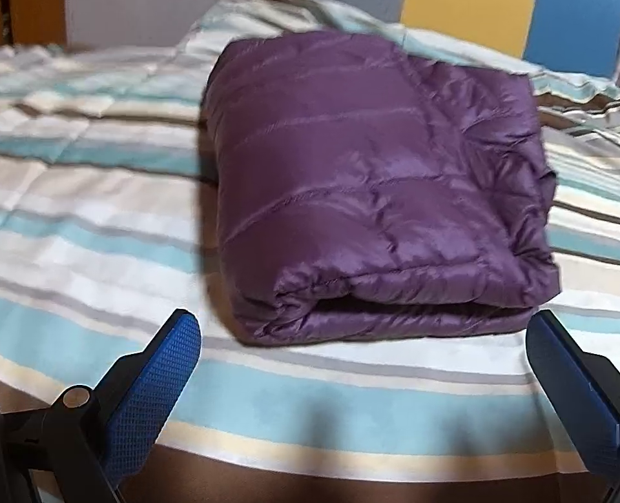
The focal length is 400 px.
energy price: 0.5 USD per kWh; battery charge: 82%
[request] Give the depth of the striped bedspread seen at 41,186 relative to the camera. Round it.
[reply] Approximately 31cm.
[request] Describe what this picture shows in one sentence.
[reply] A folded purple puffy garment or quilted item rests on a striped bed cover, with two black and blue gripper fingers in the foreground.
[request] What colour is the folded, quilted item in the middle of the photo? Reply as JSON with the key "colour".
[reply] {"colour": "purple"}
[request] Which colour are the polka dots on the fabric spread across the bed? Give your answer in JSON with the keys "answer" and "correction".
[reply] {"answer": null, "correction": "The fabric has stripes, not polka dots."}
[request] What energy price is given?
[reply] 0.5 USD per kWh
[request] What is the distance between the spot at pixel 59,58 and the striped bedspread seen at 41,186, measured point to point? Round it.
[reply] Approximately 33cm.
